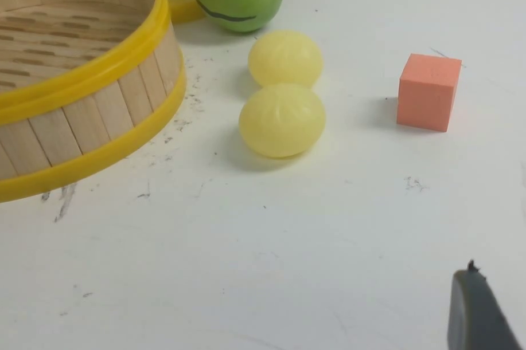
Q1. Should a planner that only sees the left half of the picture be able to grasp the cube seen at 429,78?
A1. no

Q2. Hit the cube seen at 429,78 sideways toward the farthest side edge of the frame. Which way is that, right or left?
A2. left

